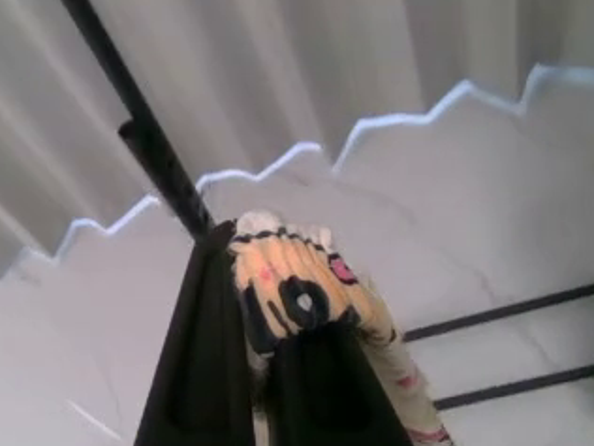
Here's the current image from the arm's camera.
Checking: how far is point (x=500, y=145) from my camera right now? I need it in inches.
57
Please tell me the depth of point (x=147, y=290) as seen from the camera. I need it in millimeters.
1452
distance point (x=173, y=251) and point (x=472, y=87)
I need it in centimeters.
80
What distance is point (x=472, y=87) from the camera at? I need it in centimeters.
153
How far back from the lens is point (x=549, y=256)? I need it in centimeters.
125
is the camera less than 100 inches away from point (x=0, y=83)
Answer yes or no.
yes
